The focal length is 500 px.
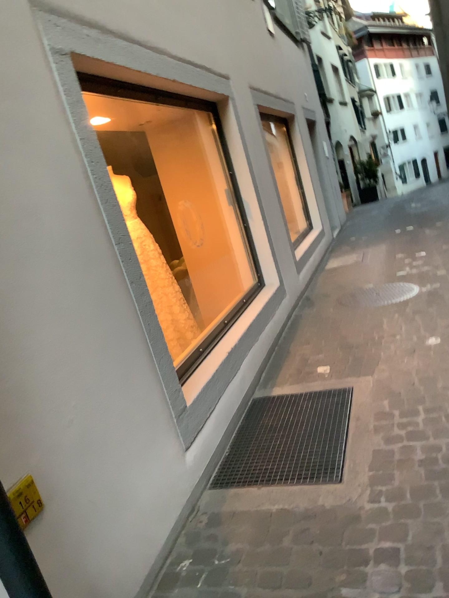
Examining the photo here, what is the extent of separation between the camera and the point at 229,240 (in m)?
4.53

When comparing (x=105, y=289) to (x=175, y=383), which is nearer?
(x=105, y=289)

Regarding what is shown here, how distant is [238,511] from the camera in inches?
84.8

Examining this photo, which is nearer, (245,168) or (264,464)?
(264,464)

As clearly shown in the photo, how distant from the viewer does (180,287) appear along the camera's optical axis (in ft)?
14.1

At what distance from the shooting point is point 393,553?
5.56 feet

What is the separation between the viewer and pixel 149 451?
2.02 meters

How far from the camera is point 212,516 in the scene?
7.13 feet

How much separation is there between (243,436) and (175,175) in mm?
2602

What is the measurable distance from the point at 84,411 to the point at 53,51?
4.69 feet

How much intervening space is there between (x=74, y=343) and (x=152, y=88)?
6.80 feet

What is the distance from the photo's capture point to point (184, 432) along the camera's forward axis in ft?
7.78

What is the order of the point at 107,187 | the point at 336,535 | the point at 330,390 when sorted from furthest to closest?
the point at 330,390, the point at 107,187, the point at 336,535

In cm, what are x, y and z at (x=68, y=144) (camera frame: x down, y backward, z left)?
(-58, -197, 61)

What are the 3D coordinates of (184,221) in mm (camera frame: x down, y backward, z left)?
(-642, -4543, 351)

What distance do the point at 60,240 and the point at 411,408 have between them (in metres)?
1.85

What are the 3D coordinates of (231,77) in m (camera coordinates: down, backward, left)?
(-1.95, -4.52, -0.07)

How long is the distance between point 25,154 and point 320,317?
3.03 meters

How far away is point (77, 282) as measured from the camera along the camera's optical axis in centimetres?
183

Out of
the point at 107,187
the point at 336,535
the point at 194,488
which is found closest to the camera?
the point at 336,535

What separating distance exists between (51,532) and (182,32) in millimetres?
3318

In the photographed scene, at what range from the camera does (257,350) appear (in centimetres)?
354

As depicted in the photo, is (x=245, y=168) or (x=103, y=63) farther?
(x=245, y=168)
